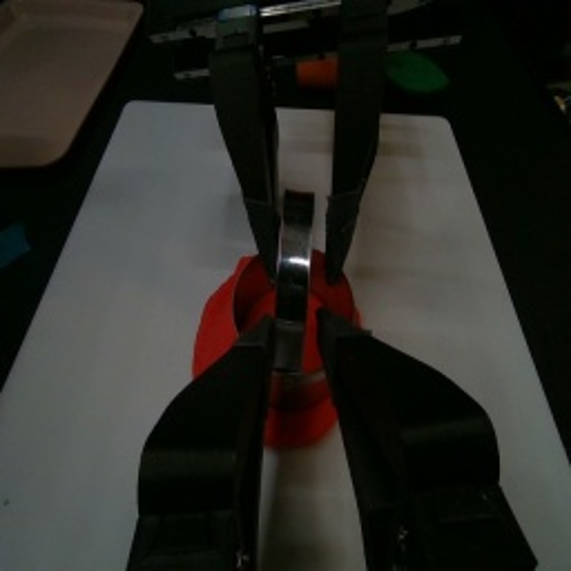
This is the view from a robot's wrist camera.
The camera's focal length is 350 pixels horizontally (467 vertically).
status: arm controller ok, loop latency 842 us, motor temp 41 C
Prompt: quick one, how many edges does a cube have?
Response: A cube has 12 edges.

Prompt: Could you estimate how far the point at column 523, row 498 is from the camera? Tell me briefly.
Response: Maybe 14.0 centimeters.

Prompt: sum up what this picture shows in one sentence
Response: Black gripper fingers are positioned around the handle of a metal ring cutter on red dough, on a white board.

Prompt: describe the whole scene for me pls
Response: A flattened piece of red dough sits on a white board, with a round metal cutter resting on it. Black gripper fingers reach in from the top and bottom around the cutter's handle. The surroundings are dark, with a tray at the upper left and orange and green items behind the board.

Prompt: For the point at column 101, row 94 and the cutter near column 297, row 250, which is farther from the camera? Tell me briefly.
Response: The point at column 101, row 94 is further away.

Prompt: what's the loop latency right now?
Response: The loop latency is 842 us.

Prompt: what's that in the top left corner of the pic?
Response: A beige tray

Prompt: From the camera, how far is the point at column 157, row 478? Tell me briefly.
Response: I'd say 7.0 centimeters.

